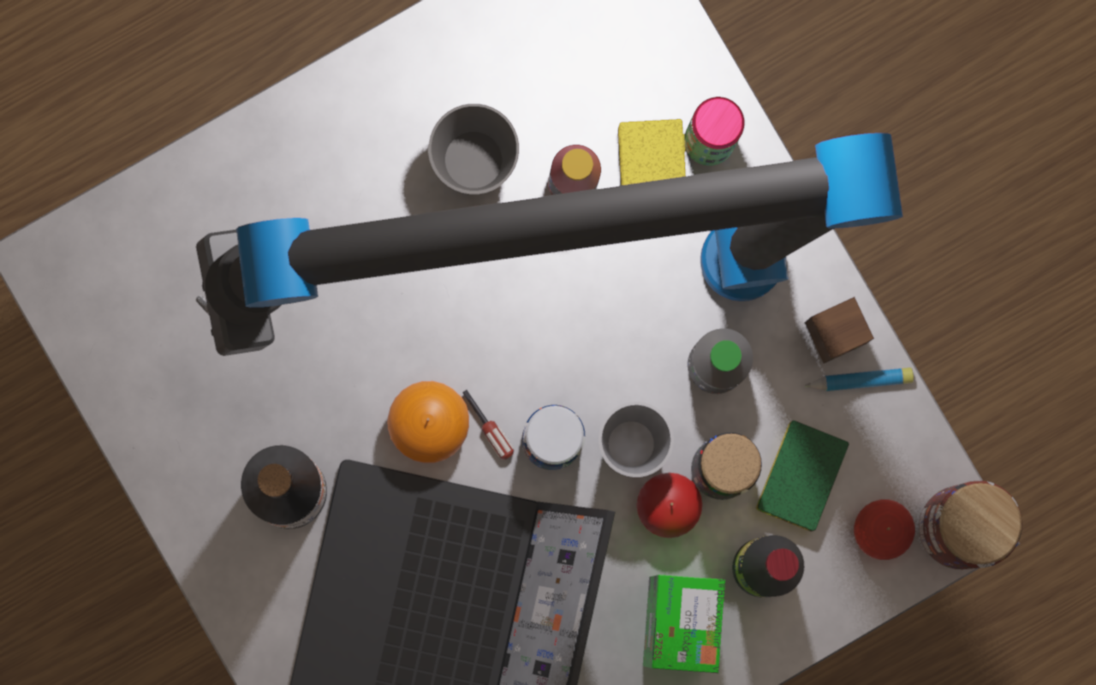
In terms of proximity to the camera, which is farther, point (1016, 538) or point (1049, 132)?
point (1049, 132)

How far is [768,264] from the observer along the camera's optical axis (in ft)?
11.030

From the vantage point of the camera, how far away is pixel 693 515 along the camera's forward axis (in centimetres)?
347.8

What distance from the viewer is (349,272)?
308.7 cm

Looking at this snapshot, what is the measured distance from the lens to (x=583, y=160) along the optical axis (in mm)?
3416

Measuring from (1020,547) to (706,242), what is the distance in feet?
3.527

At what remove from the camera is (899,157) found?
4464mm

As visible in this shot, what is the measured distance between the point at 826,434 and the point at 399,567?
451 millimetres

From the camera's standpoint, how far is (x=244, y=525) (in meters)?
3.517

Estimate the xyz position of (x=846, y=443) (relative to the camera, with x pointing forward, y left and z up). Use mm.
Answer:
(3511, -301, -101)

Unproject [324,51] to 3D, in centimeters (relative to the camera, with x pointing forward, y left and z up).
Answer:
(445.6, 28.6, 37.2)

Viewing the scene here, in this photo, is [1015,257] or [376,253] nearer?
[376,253]

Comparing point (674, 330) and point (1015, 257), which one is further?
point (1015, 257)

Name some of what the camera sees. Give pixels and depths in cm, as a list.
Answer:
- bottle (768,566): 329.6 cm
- can (714,130): 342.5 cm

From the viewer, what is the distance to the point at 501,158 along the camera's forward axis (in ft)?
11.642

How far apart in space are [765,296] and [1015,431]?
38.60 inches

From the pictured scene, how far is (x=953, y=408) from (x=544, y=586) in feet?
3.728

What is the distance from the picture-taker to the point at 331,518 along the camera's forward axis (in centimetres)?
350.7
